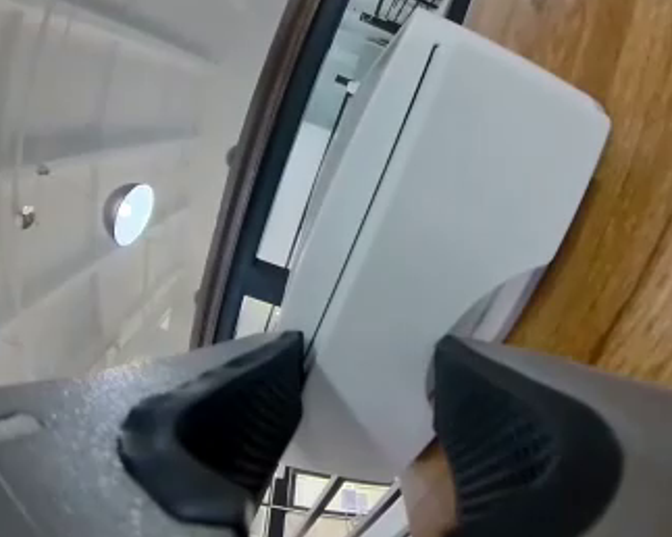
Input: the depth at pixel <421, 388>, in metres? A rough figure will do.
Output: 0.12 metres
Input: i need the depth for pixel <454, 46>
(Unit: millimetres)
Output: 70 millimetres
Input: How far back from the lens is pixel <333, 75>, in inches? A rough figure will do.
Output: 210 inches
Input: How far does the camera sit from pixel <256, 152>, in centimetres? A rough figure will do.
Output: 43 centimetres
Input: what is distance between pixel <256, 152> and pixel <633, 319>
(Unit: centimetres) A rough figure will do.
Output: 45 centimetres
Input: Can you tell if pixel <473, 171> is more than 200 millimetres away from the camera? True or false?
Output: false
